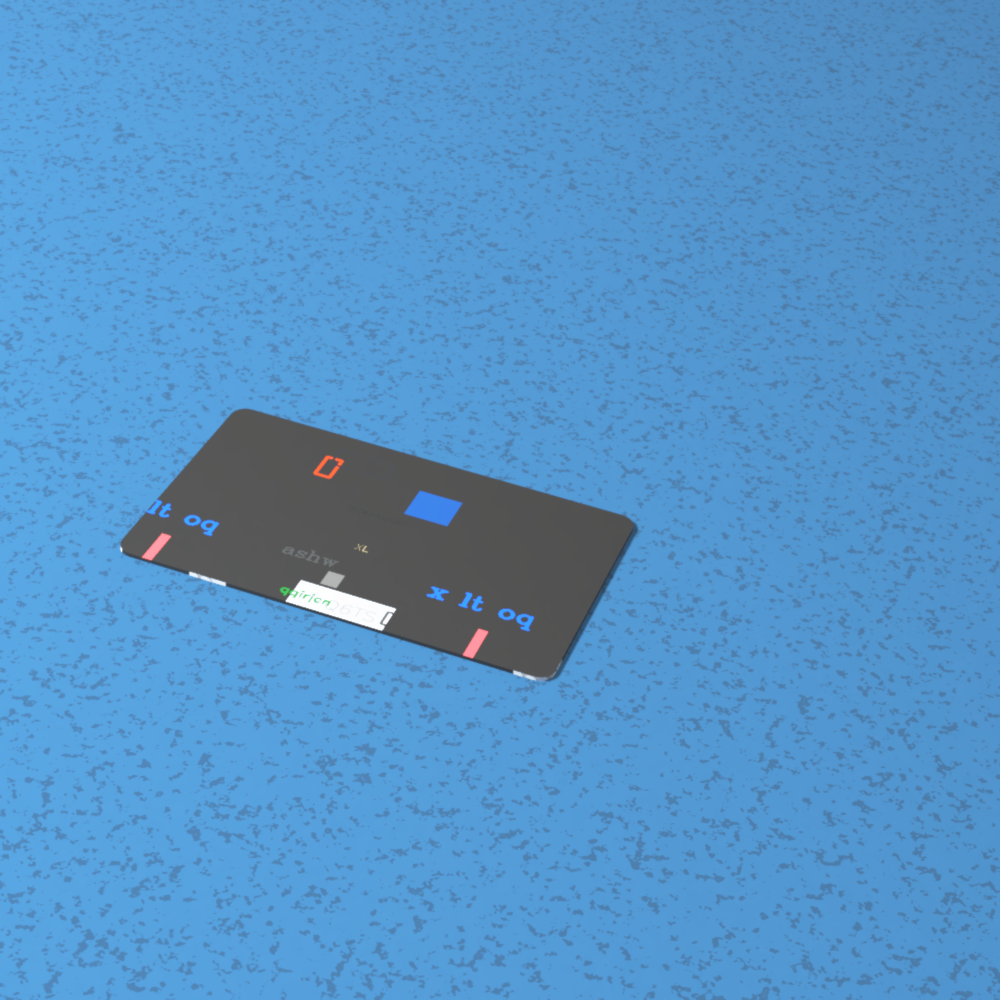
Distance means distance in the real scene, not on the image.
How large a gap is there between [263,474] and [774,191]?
181 millimetres

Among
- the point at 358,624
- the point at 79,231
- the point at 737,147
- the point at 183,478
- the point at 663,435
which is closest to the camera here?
the point at 358,624

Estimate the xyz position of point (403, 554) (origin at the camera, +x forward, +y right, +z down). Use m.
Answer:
(0.423, -0.018, 0.010)

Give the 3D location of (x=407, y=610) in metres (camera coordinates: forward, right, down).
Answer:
(0.410, -0.017, 0.020)

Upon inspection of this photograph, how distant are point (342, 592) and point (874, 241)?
0.637 feet

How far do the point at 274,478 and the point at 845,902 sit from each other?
5.69 inches

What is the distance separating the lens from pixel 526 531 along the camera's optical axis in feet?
1.421

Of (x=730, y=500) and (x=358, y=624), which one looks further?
(x=730, y=500)

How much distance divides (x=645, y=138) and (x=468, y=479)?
16.4 cm

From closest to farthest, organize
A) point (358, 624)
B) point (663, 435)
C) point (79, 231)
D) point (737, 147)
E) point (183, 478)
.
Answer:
1. point (358, 624)
2. point (183, 478)
3. point (663, 435)
4. point (79, 231)
5. point (737, 147)

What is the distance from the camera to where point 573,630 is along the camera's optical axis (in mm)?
410

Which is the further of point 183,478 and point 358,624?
point 183,478

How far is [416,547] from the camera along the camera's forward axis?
0.426 m

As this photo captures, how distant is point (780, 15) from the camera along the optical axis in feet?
2.129

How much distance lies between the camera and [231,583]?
1.350 ft

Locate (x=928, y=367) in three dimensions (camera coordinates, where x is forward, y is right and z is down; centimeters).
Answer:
(49.8, 9.5, -2.9)

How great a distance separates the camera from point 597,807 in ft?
1.226

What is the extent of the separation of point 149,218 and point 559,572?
0.155 meters

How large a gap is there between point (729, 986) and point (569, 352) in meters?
0.181

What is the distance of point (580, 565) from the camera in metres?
0.426

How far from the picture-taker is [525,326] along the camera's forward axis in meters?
0.496

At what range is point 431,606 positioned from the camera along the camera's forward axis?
1.350 feet

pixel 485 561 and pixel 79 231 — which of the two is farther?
pixel 79 231
